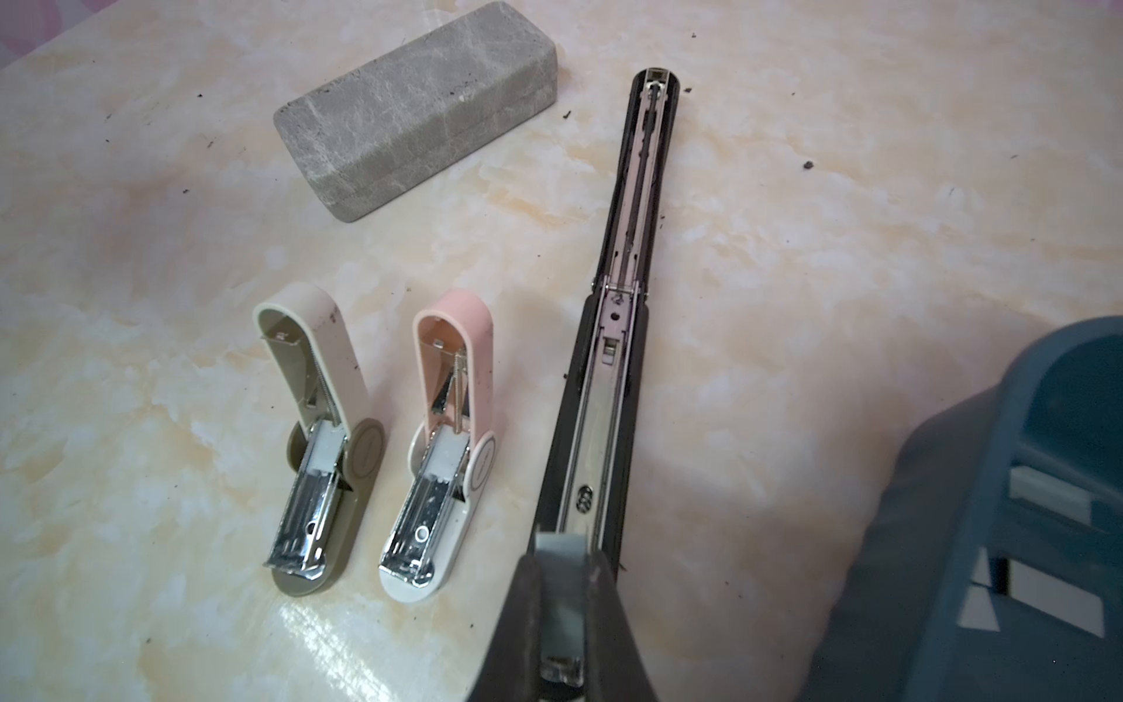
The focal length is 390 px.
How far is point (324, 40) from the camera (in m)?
0.307
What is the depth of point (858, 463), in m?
0.165
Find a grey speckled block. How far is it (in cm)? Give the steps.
Location: (399, 118)
Endpoints: (302, 173), (544, 34)
Size in pixels = √((544 − 302)² + (173 − 34)²) = 279 px
Real size ≈ 15.7 cm
Distance = focal length × real size / size in pixels = 390 × 15.7 / 279 = 21.9 cm
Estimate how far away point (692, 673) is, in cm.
14.0
